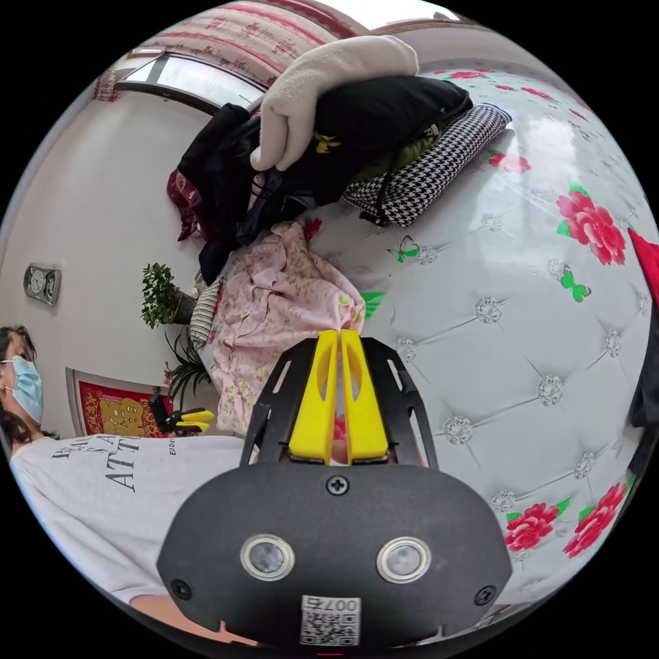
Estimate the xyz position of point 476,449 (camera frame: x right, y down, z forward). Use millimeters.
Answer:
(183, 141, 176)

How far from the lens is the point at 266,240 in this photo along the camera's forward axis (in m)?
0.649

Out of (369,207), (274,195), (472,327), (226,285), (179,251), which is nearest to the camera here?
(472,327)

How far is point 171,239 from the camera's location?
1.143 metres

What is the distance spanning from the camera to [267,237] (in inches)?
25.48

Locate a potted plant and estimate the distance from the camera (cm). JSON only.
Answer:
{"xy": [161, 295], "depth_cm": 95.3}

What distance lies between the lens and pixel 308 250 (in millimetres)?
494

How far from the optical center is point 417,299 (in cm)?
28.0

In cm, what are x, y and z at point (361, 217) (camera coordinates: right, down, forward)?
(7.2, -27.3, 39.6)

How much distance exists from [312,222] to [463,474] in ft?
2.149

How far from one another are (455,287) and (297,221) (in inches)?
20.28

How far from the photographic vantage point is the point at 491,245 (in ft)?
0.690

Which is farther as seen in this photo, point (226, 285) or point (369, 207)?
point (226, 285)

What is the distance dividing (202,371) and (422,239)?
69.76 inches

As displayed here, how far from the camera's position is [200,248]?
1340mm

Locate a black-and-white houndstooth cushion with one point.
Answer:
(432, 165)

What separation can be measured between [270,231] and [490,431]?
857 mm

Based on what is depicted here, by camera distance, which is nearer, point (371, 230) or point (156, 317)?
point (371, 230)

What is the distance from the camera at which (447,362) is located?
231mm
